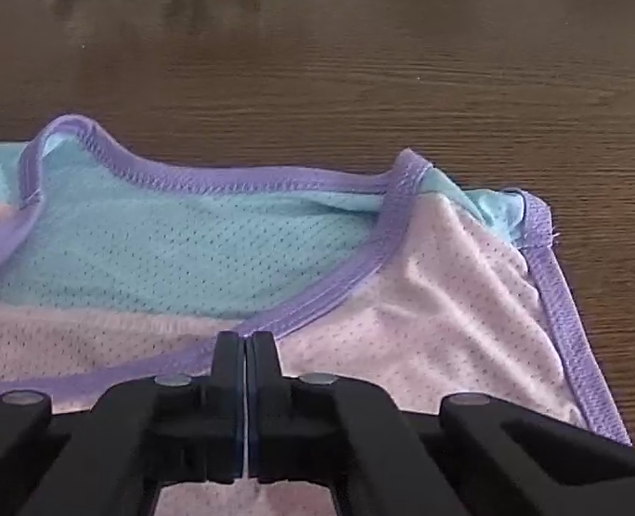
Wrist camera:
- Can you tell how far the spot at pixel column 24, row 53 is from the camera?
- approx. 0.329 meters
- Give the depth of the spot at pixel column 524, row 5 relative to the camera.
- approx. 0.383 meters
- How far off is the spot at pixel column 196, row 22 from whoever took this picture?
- approx. 0.355 meters
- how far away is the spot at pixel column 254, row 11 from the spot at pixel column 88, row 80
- approx. 0.108 meters
